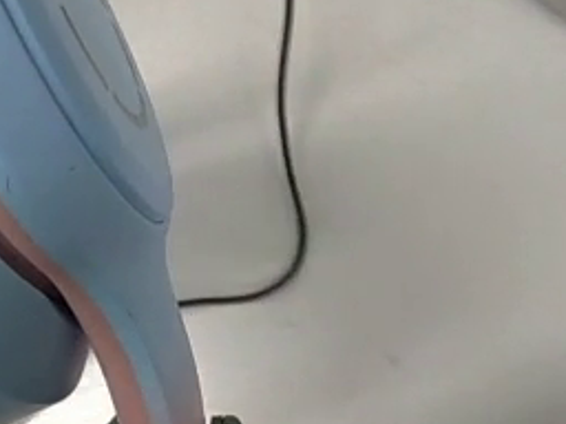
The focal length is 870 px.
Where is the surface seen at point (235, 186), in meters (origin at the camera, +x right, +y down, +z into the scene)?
(-0.017, -0.008, 0.298)

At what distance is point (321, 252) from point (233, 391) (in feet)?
0.179

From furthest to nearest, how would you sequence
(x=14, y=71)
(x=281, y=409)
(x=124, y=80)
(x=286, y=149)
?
(x=286, y=149) > (x=281, y=409) > (x=124, y=80) > (x=14, y=71)

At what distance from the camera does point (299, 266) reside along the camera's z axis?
11.41 inches

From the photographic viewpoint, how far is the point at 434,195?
29.3 cm

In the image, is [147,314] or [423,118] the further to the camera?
[423,118]

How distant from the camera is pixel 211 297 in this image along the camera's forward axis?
0.948 ft

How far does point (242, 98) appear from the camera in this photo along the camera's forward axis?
1.000 ft

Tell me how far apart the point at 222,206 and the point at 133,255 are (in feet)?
0.615

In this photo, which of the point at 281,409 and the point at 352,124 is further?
the point at 352,124

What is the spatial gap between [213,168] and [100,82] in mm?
186

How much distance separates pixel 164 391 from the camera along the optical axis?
11.0cm

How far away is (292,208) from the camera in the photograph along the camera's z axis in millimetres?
295

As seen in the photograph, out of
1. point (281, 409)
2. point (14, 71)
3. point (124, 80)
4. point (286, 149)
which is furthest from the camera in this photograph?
point (286, 149)

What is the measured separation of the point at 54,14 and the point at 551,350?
218mm

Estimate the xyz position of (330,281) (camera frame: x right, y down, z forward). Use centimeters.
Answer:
(1.5, 2.3, 28.8)

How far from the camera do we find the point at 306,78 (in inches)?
12.02

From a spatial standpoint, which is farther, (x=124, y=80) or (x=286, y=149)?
(x=286, y=149)

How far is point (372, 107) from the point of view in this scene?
30.2cm

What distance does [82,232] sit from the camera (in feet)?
0.325

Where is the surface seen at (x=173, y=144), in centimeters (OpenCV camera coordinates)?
(-3.8, -2.3, 30.2)

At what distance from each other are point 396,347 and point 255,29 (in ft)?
0.393
